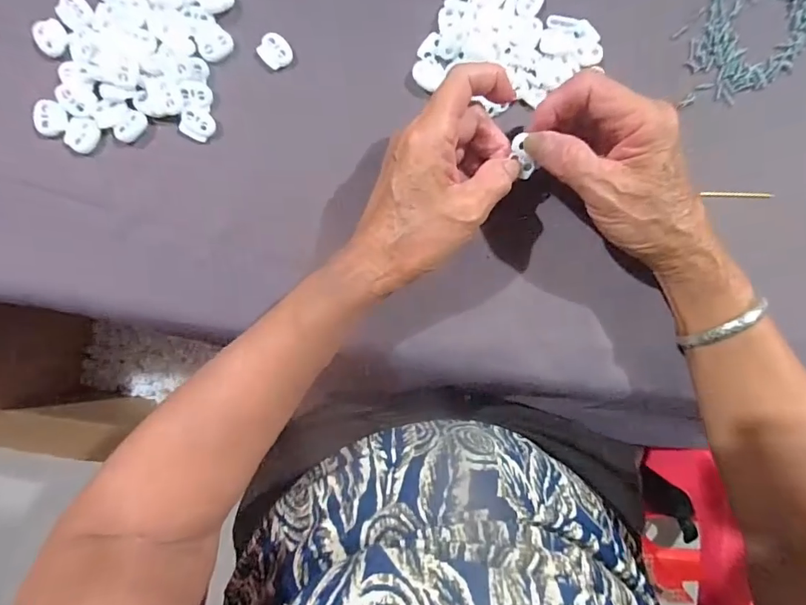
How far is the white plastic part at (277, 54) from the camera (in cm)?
30.2
